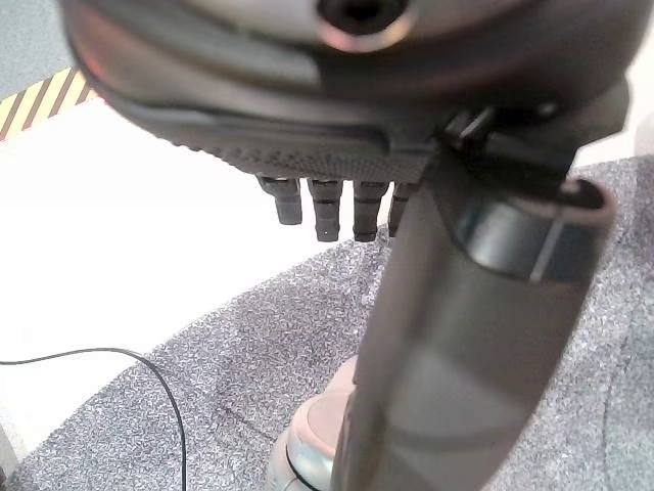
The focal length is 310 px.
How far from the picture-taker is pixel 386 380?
2.65 inches

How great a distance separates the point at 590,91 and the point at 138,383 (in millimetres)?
634

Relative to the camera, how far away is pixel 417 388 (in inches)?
2.45

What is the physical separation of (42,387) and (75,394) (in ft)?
0.204

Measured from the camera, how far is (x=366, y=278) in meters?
0.490

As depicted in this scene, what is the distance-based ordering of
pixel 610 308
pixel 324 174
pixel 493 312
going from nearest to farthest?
pixel 493 312 < pixel 324 174 < pixel 610 308

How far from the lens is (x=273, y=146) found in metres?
0.065

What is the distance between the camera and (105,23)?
0.044 metres

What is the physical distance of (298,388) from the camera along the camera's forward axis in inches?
19.32

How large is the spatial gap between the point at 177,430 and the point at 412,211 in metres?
0.592

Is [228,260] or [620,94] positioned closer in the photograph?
[620,94]

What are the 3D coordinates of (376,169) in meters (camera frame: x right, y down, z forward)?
(0.008, -0.020, 0.070)

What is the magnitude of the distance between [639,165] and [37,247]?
0.977 m

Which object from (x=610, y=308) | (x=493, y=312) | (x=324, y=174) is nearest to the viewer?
(x=493, y=312)

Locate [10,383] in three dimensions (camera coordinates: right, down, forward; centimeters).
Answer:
(-56.9, 21.9, 52.1)

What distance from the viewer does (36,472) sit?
1.672 ft

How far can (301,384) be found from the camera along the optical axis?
0.491 metres

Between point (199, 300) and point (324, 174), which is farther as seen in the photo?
point (199, 300)

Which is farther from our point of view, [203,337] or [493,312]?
[203,337]

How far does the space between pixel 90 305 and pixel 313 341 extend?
380mm

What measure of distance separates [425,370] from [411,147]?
43 millimetres

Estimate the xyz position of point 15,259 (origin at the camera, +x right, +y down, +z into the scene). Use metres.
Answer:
(-0.565, 0.006, 0.531)

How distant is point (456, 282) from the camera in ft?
0.179
